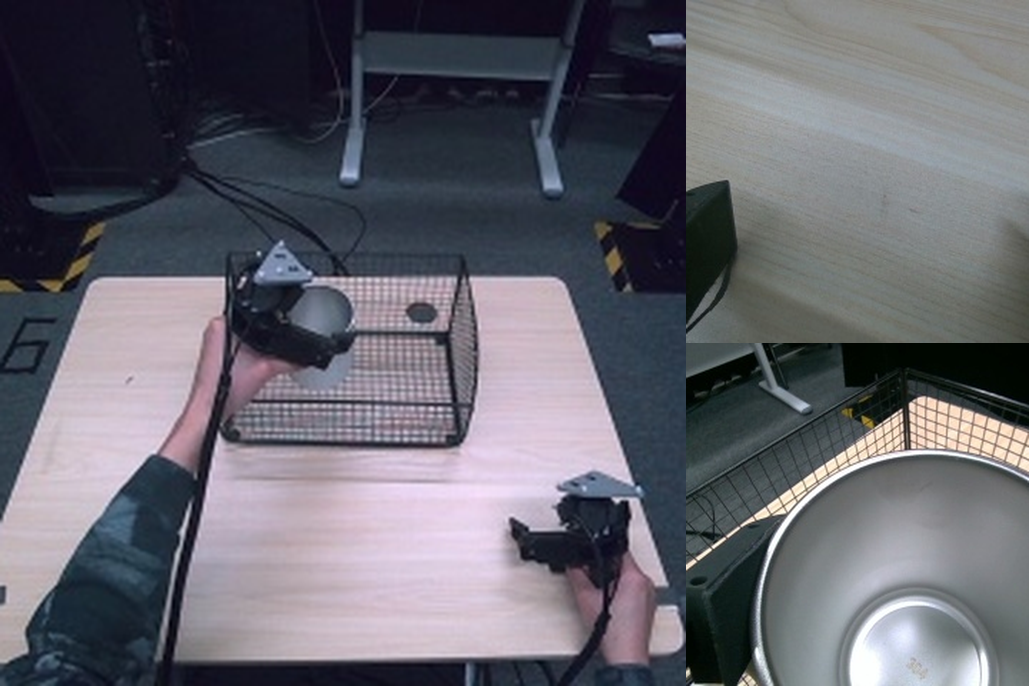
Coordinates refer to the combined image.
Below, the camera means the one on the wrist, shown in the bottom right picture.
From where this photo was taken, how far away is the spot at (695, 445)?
171.2 cm
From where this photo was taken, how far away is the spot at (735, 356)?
182.9 cm
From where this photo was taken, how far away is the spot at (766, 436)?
168.2 cm
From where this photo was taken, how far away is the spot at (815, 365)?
222.0 cm
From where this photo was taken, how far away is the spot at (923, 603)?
10.9 cm
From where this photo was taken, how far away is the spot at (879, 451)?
47.6 cm
